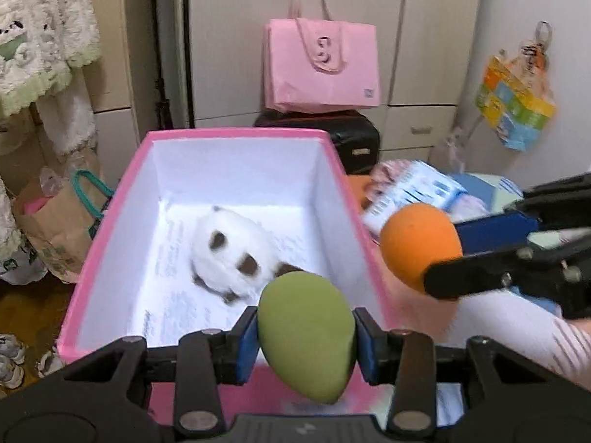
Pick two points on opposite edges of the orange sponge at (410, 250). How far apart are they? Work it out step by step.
True span ≈ 3.9 cm
Edges: (390, 270), (447, 215)
Span in pixels = √((447 - 390)² + (270 - 215)²) = 79 px
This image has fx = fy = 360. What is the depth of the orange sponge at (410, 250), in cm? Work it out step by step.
Distance = focal length × true span / span in pixels = 360 × 3.9 / 79 = 17.8 cm
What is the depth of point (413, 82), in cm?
118.6
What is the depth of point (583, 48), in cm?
69.6
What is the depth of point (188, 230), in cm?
41.6
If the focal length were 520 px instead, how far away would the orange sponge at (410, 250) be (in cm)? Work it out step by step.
Distance = focal length × true span / span in pixels = 520 × 3.9 / 79 = 25.7 cm
